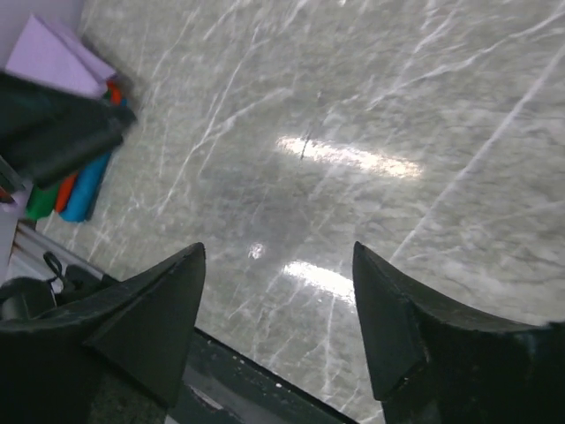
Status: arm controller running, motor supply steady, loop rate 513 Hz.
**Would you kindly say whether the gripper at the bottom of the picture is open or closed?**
The gripper is open, with a clear gap between its two fingers.

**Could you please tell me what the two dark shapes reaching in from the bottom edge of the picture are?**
They appear to be the two fingers of the gripper that the camera is mounted on.

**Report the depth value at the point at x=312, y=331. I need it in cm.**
about 36.7 centimetres

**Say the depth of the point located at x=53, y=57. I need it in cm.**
about 50.6 centimetres

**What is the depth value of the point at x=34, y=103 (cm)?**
about 19.8 centimetres

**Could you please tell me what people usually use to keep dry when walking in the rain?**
An umbrella or a raincoat.

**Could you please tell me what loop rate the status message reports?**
The reported loop rate is 513 Hz.

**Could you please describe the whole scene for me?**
The view looks down on a grey, marble-patterned surface with pale veins and a few bright reflections. Most of the surface is bare, with some colourful items in lavender, red, green and blue gathered at the upper left beside a blurry dark object. Dark gripper fingers come in from the bottom edge.

